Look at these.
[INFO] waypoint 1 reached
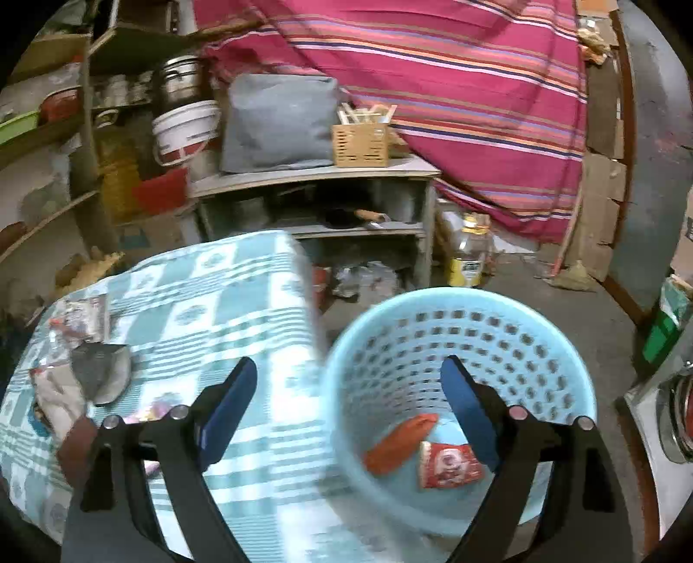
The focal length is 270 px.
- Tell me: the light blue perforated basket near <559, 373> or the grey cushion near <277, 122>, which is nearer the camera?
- the light blue perforated basket
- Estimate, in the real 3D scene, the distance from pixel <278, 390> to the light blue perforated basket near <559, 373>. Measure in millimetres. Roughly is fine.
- 279 millimetres
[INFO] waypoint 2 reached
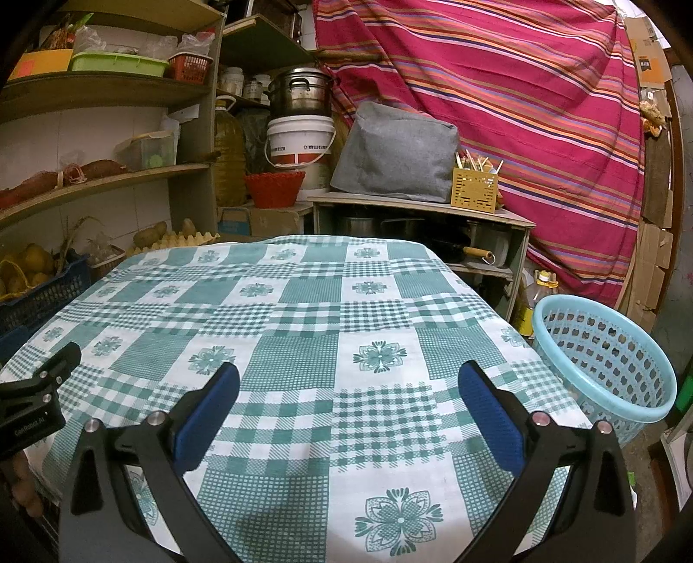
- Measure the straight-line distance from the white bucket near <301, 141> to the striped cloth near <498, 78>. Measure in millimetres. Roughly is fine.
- 962 millimetres
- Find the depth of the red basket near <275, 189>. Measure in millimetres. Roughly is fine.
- 863 millimetres
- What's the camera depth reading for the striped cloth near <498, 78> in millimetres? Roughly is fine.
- 791 millimetres
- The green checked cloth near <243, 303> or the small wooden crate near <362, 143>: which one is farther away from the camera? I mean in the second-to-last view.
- the small wooden crate
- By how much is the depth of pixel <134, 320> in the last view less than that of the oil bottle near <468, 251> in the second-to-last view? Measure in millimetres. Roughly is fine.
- 721 millimetres
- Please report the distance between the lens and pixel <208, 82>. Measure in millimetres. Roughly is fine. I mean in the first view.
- 735 millimetres
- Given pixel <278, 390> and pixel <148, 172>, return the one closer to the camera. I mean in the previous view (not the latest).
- pixel <278, 390>
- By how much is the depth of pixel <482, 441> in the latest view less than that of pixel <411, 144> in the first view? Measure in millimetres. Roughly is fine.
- 789 millimetres
